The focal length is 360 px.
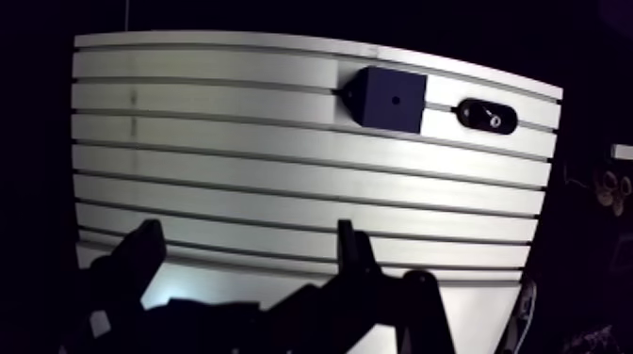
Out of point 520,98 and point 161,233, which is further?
point 520,98

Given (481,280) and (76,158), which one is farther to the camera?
(481,280)

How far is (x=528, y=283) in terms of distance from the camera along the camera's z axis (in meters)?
0.566

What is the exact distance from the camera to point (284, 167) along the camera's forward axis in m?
0.511

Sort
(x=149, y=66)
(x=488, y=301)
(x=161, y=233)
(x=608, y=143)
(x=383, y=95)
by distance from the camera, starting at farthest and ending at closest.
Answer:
(x=608, y=143)
(x=488, y=301)
(x=149, y=66)
(x=383, y=95)
(x=161, y=233)

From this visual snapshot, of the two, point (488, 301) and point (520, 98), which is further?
point (488, 301)

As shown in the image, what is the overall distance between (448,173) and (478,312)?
26.5 centimetres

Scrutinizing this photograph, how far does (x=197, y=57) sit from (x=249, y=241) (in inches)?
11.08

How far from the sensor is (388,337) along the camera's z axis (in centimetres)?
58.0

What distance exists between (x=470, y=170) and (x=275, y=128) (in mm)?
298

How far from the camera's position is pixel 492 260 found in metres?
0.556

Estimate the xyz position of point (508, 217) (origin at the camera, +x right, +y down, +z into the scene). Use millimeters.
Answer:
(325, 52, 537)

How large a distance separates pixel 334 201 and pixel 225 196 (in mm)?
160

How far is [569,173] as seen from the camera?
151.2 cm

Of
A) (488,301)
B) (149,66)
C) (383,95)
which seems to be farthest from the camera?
(488,301)

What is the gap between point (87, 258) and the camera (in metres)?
0.531

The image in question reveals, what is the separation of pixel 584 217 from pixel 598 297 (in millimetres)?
659

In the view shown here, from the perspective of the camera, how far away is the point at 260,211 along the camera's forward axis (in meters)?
0.527

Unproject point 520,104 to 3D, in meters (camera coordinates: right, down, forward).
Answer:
(0.325, -0.130, 0.487)

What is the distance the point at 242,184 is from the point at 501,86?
42.0cm

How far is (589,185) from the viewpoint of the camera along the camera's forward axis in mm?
1528

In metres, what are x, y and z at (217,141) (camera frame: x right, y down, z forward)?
(-0.136, -0.064, 0.499)

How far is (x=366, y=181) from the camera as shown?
517 millimetres
